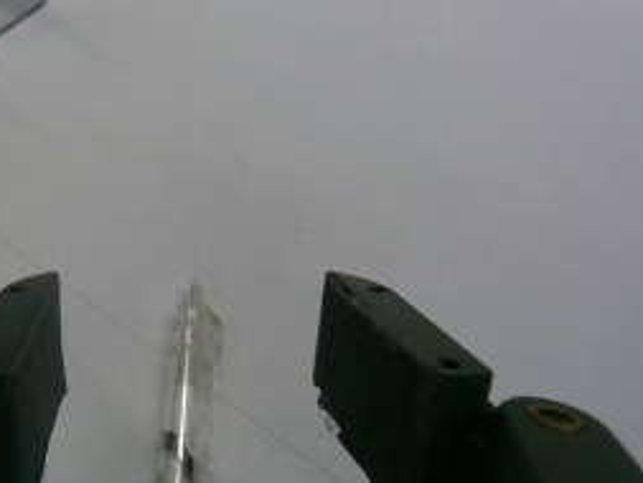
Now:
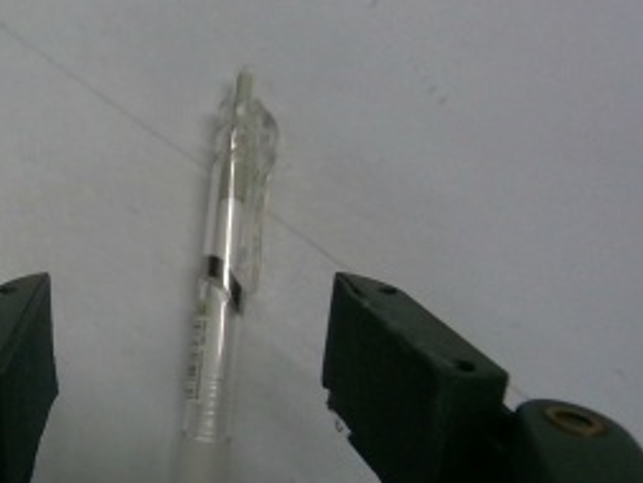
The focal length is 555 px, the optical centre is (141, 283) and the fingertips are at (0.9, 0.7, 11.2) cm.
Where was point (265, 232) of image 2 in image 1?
[214, 412]
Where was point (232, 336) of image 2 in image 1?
out of view
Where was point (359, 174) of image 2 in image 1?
[292, 363]
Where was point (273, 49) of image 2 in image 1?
[219, 265]
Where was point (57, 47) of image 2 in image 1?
[49, 260]
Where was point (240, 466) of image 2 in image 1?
out of view
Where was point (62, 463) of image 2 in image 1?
out of view
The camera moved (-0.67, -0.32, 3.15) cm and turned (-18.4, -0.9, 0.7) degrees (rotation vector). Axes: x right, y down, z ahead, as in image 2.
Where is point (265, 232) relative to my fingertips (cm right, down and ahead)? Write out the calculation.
In image 1: (214, 412)
Lens distortion: small
Corrected for the turn = (214, 412) rotated by (18.4, 0.9, -0.7) degrees = (222, 231)
Parallax in x = 222 - 265 = -43 px
Pixels from centre = 222 - 141 = 81 px
Depth = (focal length × move right - pixels from centre × move ahead) / parallax = (555 × (-0.67) - 81 × 3.15) / (-43) = (-371.85 - 255.15) / (-43) = -627 / (-43) = 14.6 cm
Right of the camera = (x - centre x) × depth / focal length = (265 - 141) × 14.6 / 555 = 3.3 cm
Down from the camera = (y - centre y) × depth / focal length = (232 - 283) × 14.6 / 555 = -1.3 cm
Offset = (right, down, depth) - fingertips = (3.3, -1.3, 14.6) - (0.9, 0.7, 11.2) = (2.4, -2.0, 3.4) cm
If I closed now, would that point be between the fingertips? no
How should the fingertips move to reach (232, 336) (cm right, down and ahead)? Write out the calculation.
In image 1: out of view, so can't triangulate
Depth ≈ 14.2 cm
Right of the camera = (x - centre x) × depth / focal length = (232 - 141) × 14.2 / 555 = 2.3 cm
Down from the camera = (y - centre y) × depth / focal length = (336 - 283) × 14.2 / 555 = 1.4 cm
Offset = (right, down, depth) - fingertips = (2.3, 1.4, 14.2) - (0.9, 0.7, 11.2) = (1.4, 0.7, 3.0) cm
If I closed now, would that point be between the fingertips? no
